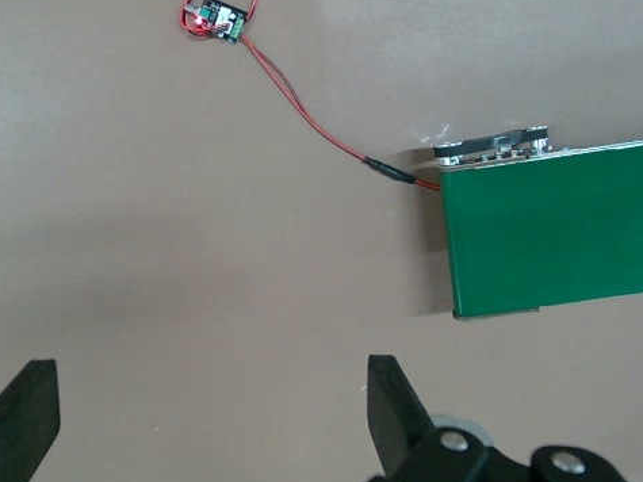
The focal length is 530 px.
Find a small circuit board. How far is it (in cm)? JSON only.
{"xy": [222, 16], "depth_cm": 54.9}
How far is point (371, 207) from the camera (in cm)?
58.1
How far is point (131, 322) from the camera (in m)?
0.609
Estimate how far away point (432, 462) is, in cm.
9.9
